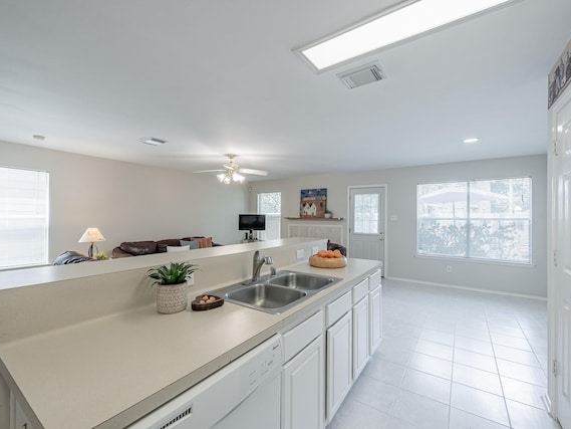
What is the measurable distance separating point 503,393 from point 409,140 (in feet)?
9.20

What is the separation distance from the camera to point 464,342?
9.05 ft

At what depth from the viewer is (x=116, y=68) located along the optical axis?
6.06 feet

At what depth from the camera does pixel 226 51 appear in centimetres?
165

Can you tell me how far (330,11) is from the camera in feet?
4.28

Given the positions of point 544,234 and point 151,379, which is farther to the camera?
point 544,234

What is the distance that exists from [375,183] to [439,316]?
120 inches

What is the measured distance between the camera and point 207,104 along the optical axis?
2.42m

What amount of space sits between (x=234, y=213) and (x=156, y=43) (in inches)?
235

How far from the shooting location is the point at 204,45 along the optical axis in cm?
160

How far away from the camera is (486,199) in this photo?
14.9ft

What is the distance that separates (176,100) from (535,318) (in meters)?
5.01

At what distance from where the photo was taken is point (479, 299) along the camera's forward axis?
4.09 metres

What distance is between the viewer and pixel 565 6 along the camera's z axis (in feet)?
4.17

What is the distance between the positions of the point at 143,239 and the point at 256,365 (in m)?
5.29

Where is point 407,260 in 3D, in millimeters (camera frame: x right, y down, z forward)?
(2530, 953, 5245)

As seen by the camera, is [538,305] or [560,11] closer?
[560,11]

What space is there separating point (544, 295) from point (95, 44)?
631 cm

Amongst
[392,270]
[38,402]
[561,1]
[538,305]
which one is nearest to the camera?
[38,402]

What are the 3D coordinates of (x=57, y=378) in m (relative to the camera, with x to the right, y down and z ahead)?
(-0.68, 0.49, 0.77)

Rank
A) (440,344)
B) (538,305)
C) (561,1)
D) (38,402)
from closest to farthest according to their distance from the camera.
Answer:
1. (38,402)
2. (561,1)
3. (440,344)
4. (538,305)

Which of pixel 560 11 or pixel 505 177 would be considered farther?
pixel 505 177

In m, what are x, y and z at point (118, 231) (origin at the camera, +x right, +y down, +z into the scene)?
(-3.25, 0.33, 5.04)
